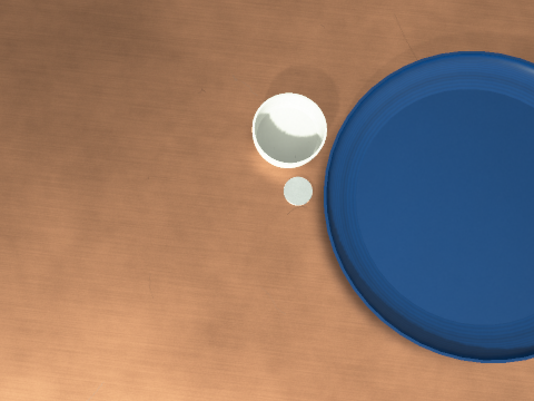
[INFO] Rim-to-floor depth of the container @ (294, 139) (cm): 1.8 centimetres
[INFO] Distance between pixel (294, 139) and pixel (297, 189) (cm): 3.4 centimetres
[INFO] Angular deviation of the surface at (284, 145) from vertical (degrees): 90°
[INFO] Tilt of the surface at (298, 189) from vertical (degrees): 90°
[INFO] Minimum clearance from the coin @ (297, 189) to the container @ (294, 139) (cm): 0.6 centimetres
